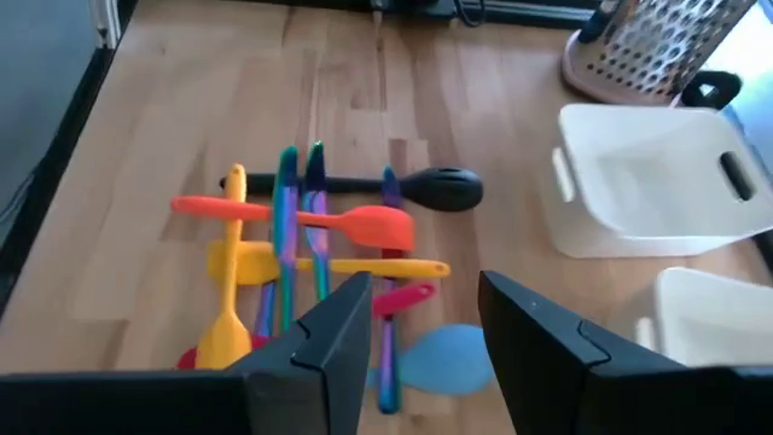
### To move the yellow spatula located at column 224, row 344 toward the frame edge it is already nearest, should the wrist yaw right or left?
Right

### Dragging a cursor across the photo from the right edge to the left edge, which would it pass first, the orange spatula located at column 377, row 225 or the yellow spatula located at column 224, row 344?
The orange spatula

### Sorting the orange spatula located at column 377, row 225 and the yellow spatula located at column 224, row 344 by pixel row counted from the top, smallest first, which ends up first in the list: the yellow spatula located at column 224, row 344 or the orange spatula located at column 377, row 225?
The orange spatula

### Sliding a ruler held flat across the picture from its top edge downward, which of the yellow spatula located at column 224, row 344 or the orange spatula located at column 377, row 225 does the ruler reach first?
The orange spatula

